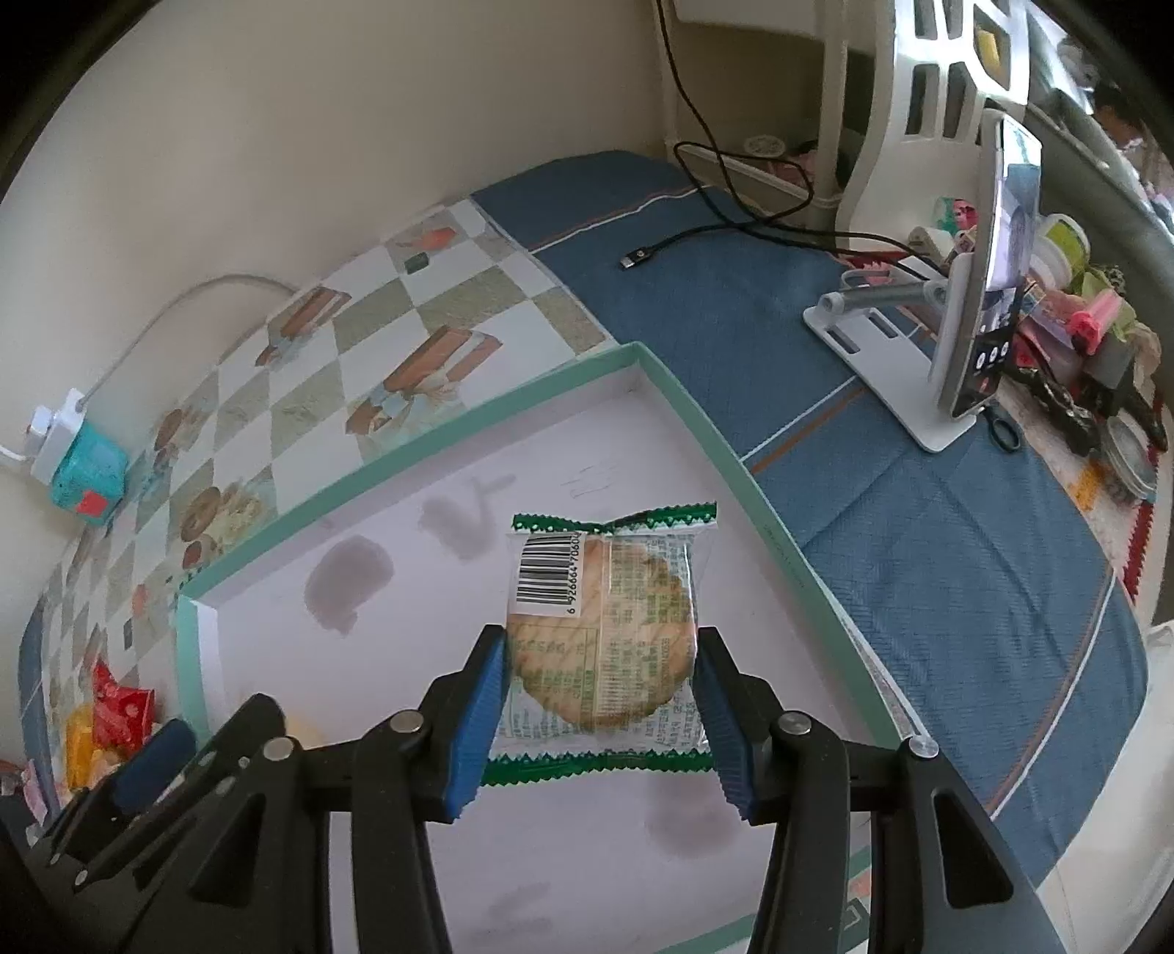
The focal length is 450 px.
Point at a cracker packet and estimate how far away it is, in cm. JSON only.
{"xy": [601, 624], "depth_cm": 10.8}
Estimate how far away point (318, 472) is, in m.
0.227
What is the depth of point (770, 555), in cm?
16.1
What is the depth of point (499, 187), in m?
0.353
